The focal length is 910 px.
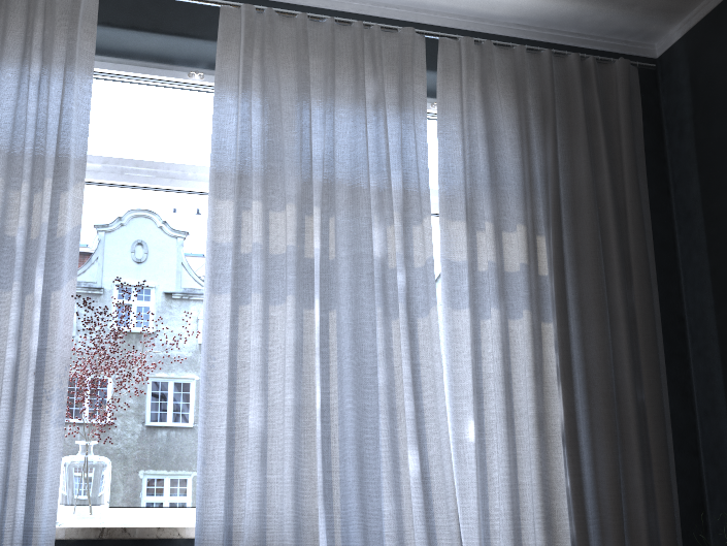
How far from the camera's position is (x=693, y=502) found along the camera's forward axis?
12.1ft

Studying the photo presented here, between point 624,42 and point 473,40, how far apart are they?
0.89 m

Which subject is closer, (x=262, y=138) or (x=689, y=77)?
(x=262, y=138)

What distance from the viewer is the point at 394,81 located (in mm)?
3675

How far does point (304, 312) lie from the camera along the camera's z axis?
323cm

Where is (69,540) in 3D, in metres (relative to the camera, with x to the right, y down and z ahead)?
(-0.97, 0.88, 3.01)

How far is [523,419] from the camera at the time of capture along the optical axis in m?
3.35

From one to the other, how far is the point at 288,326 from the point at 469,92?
4.03 ft

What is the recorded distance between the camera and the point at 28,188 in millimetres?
3121

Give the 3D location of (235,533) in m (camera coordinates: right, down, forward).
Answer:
(-0.41, 0.84, 2.95)

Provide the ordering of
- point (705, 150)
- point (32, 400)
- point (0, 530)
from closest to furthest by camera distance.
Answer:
1. point (0, 530)
2. point (32, 400)
3. point (705, 150)

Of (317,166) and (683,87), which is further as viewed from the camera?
(683,87)

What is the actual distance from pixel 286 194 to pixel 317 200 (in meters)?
0.12

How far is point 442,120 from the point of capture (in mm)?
3676

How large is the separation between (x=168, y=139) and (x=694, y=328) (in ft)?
7.65

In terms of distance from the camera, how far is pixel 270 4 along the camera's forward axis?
3.80 metres

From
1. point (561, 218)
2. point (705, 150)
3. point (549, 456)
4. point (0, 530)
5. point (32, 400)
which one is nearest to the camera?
point (0, 530)

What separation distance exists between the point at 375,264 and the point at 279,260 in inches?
14.4

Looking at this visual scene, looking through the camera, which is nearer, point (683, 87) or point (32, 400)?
point (32, 400)

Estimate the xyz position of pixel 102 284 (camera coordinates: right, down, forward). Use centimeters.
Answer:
(-100, 4, 350)

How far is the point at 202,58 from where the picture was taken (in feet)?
12.5

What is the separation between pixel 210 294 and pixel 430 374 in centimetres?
83

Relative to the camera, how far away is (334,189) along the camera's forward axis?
3.42m
